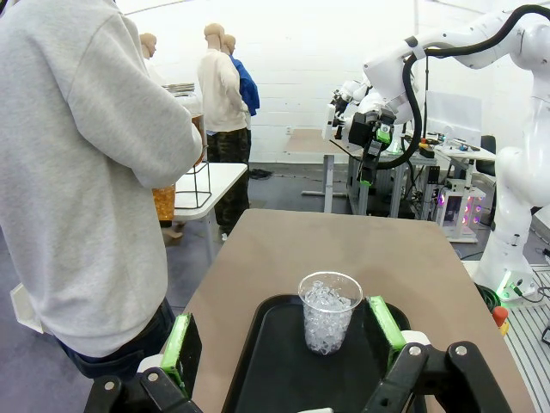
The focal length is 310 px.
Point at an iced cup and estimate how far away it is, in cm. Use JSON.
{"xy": [327, 312], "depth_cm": 38.8}
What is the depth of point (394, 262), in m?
0.685
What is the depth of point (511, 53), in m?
0.509
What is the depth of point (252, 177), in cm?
397.0
